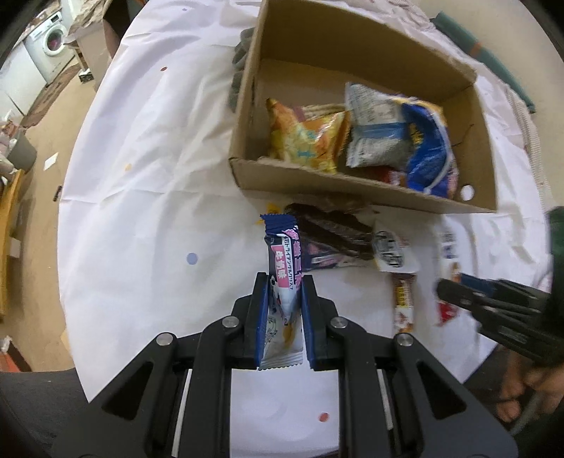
what is distance of the spot at (175, 192) to the camera 18.8 cm.
Can you see a purple wafer packet? Yes.
Find the white-clothed table. Give the pixel, then the depth in cm. It may not be in the frame, in which case answer "None". (148, 197), 18.3 cm
ok so the spot at (308, 331) and the spot at (158, 165), which one is further away from the camera in this shot The spot at (158, 165).
